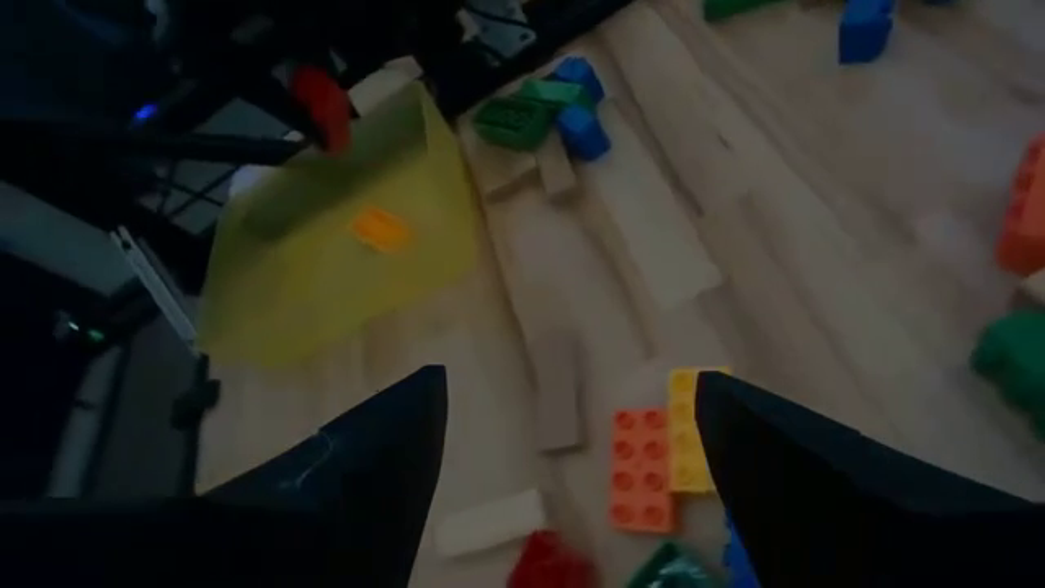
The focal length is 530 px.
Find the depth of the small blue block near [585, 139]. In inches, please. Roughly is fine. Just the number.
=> 16
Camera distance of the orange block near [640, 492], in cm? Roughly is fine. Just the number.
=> 27
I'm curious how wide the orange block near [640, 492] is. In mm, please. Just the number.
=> 30
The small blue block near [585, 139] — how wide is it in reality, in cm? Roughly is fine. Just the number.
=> 3
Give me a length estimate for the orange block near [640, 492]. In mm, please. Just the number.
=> 61
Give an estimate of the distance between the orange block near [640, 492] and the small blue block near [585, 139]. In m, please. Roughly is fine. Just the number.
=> 0.26
